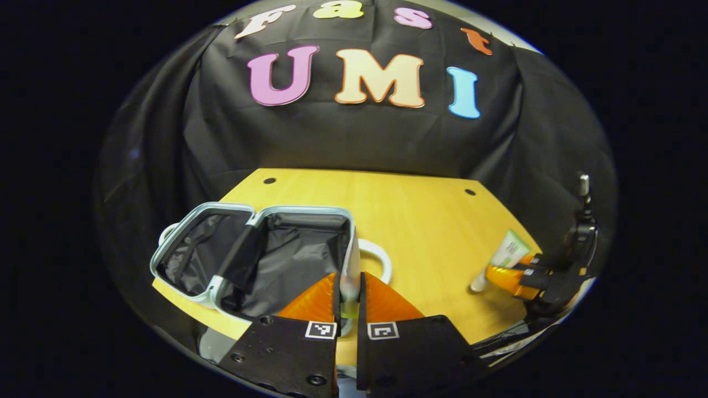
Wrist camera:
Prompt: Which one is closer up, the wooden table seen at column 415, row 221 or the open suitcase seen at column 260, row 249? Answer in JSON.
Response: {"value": "open suitcase"}

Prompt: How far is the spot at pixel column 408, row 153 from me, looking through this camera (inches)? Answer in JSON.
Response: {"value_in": 27.5}

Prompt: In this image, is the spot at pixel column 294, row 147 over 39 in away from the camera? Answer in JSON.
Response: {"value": false}

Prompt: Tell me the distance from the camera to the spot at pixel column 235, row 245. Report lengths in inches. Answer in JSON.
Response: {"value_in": 11.0}

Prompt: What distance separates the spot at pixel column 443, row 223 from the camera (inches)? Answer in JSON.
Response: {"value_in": 18.9}

